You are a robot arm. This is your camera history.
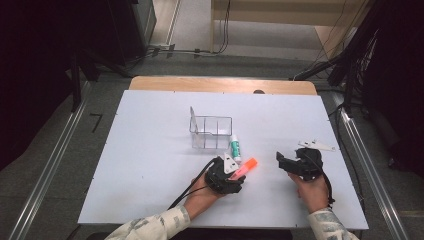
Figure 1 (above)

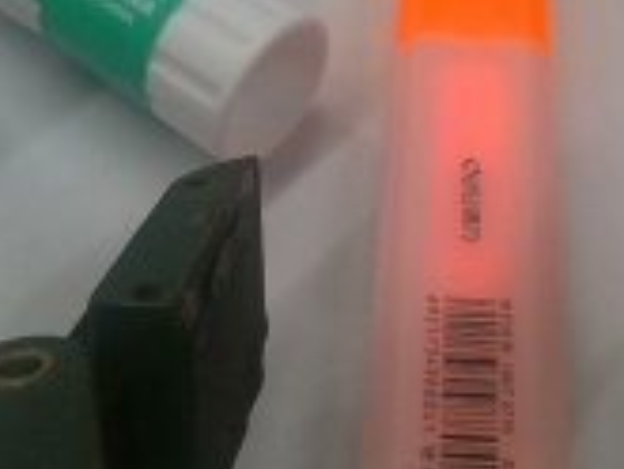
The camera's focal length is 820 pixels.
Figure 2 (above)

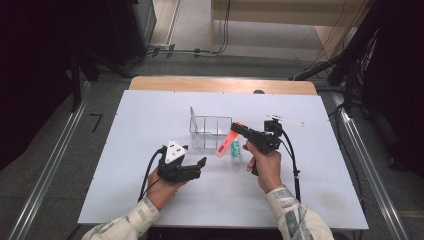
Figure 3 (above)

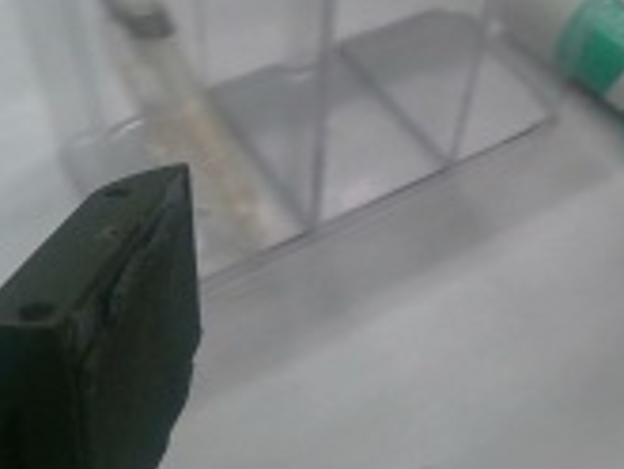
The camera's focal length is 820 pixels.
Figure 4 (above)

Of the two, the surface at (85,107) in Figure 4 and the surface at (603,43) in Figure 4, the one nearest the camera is the surface at (85,107) in Figure 4.
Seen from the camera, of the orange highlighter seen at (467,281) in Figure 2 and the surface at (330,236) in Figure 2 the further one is the surface at (330,236) in Figure 2.
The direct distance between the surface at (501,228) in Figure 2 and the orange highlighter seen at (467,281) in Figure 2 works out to 0.9 cm.
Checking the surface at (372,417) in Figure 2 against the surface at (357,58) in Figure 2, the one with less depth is the surface at (372,417) in Figure 2.
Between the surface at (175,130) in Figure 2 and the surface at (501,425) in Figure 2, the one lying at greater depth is the surface at (175,130) in Figure 2.
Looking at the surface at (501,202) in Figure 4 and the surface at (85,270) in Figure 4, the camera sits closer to the surface at (85,270) in Figure 4.
